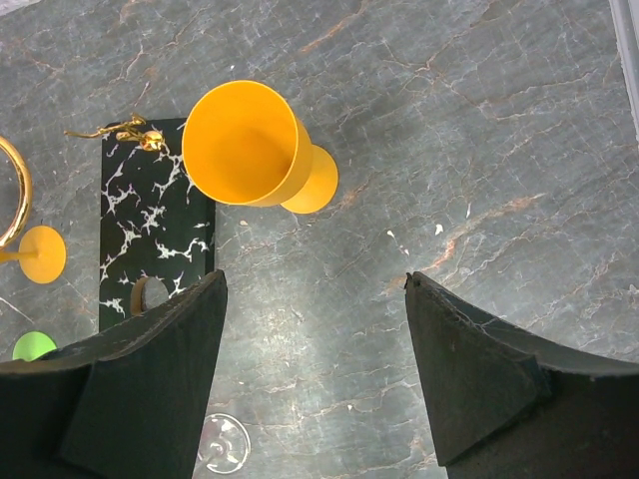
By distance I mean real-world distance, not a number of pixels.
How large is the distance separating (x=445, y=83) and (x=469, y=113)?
0.039 meters

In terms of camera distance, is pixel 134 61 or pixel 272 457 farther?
pixel 134 61

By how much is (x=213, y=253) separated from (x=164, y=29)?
27.4cm

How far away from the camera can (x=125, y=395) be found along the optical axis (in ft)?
0.235

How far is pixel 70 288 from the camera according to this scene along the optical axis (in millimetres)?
488

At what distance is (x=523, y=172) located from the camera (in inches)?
14.53

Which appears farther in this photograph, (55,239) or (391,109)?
(55,239)

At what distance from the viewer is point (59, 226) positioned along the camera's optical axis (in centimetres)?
49.2

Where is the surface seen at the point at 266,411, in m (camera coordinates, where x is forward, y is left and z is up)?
(0.428, 0.059, -0.189)

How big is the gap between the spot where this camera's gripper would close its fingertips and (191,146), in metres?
0.172

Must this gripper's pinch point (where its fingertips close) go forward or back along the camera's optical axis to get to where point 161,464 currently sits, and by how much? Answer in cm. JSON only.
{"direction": "back", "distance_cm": 6.0}

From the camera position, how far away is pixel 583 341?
35.7cm

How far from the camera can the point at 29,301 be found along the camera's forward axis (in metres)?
0.503

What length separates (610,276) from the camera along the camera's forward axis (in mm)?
352

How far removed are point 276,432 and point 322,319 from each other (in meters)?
0.137

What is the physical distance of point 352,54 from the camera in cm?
40.7

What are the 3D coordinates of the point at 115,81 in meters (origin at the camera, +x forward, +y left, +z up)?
(0.473, 0.250, 0.195)

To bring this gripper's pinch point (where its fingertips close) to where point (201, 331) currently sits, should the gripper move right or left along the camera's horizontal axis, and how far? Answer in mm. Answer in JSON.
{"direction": "left", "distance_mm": 34}

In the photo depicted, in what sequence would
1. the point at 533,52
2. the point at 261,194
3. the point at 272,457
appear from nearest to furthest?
the point at 261,194 → the point at 533,52 → the point at 272,457

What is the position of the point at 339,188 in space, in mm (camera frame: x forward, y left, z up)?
(409, -22, 55)

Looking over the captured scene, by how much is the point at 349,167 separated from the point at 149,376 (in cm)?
34.9

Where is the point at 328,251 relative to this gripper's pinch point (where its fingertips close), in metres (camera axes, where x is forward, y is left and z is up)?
(0.263, -0.012, 0.005)

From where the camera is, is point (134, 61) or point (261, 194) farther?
point (134, 61)

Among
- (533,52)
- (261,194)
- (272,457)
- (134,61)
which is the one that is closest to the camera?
(261,194)

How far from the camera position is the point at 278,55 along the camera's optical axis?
0.425 metres

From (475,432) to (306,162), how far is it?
0.732ft

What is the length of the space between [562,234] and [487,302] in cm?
9.4
